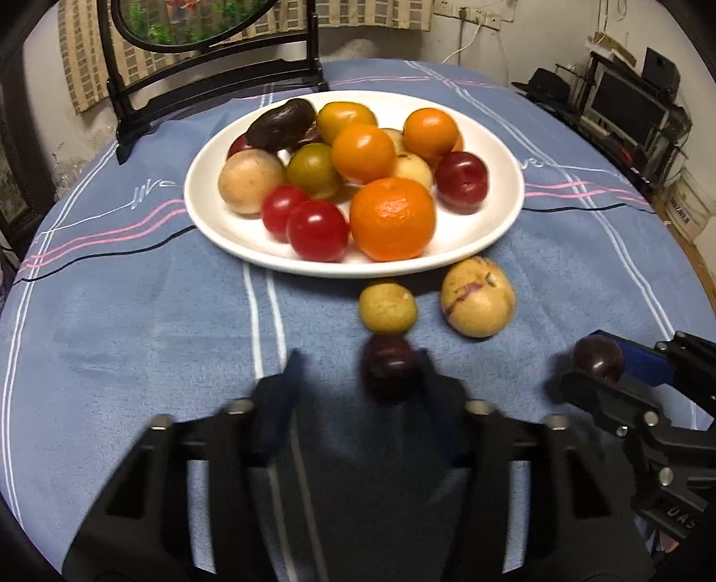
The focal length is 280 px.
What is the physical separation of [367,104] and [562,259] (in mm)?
244

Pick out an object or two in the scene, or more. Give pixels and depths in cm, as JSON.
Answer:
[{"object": "larger tan fruit", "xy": [477, 297], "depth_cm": 11.4}, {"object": "dark plum", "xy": [389, 373], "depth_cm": 10.5}, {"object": "black stand", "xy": [223, 80], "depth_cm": 31.5}, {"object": "small yellow-green fruit", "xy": [387, 306], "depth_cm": 11.9}, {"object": "white plate", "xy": [491, 233], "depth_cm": 12.8}]

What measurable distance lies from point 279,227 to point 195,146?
0.219 metres

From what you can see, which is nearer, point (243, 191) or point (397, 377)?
point (397, 377)

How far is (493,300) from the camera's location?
0.113 m

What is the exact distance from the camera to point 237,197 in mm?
151

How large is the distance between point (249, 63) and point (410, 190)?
107.4cm

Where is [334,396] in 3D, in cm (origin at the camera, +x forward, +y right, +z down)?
(11.5, -1.0, 5.0)

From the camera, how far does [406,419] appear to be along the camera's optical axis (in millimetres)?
109

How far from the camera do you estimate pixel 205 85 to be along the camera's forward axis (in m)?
0.309

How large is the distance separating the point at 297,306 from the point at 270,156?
95mm

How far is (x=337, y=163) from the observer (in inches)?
5.50

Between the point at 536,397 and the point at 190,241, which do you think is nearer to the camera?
the point at 536,397

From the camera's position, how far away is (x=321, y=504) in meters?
0.087

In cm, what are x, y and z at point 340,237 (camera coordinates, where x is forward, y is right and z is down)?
(13.2, -0.8, -2.2)

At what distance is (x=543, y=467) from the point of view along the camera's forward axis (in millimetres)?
51

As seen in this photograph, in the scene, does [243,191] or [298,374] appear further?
[243,191]

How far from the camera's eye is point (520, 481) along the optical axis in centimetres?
8.6
